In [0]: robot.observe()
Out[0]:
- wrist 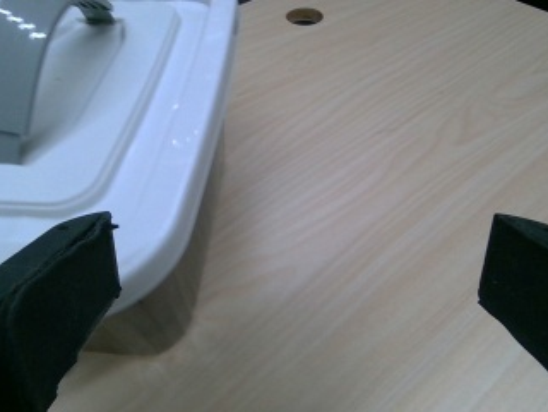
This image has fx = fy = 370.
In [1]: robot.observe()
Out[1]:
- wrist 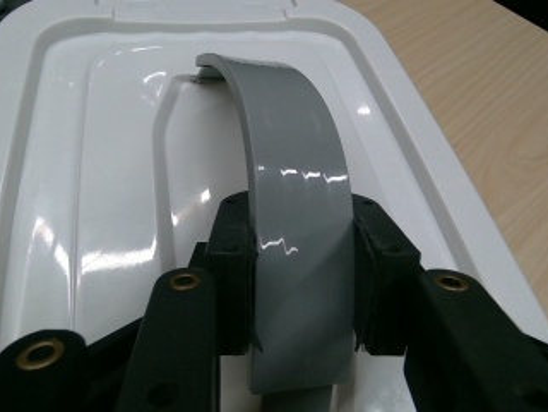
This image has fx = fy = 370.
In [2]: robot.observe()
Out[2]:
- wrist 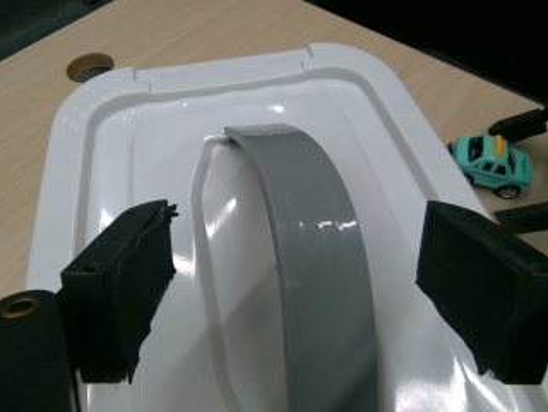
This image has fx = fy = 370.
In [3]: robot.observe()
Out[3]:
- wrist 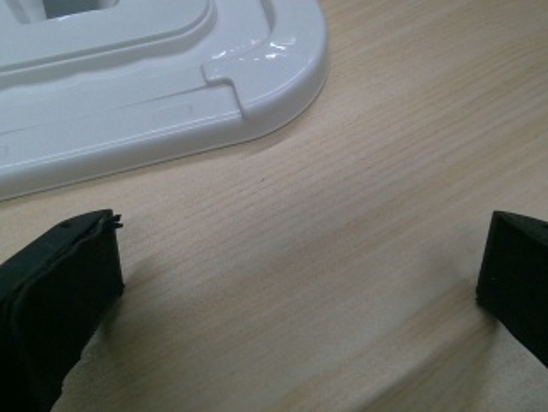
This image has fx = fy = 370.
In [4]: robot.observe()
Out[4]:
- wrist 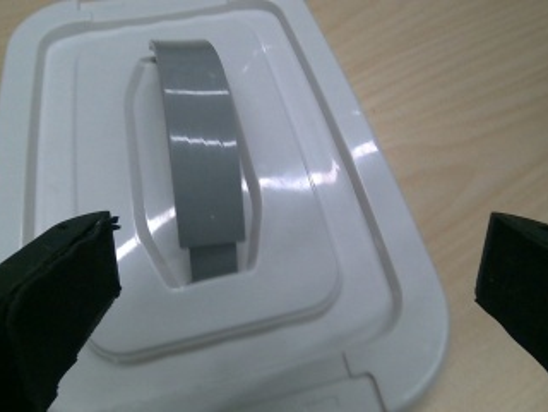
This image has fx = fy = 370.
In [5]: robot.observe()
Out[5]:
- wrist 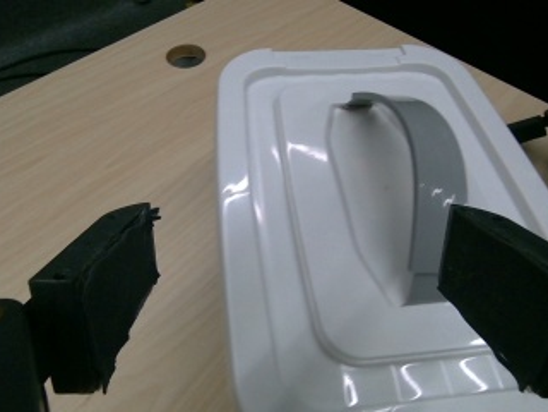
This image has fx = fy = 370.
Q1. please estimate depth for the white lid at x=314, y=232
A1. 19.3 centimetres.

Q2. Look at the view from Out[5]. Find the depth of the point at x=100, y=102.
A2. 40.8 centimetres.

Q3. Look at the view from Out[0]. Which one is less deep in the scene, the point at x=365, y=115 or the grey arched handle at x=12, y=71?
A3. The grey arched handle at x=12, y=71.

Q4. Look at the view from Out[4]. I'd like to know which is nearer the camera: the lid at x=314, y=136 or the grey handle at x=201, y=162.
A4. The grey handle.

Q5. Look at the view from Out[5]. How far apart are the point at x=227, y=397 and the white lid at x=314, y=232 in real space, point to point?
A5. 14.2 centimetres.

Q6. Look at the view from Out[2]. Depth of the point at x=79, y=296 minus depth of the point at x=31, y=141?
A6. -26.7 centimetres.

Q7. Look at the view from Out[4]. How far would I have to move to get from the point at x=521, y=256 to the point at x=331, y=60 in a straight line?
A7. 15.4 centimetres.

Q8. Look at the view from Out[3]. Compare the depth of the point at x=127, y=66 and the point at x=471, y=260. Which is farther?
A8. The point at x=127, y=66.

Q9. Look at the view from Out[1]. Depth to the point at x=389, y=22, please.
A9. 41.8 centimetres.

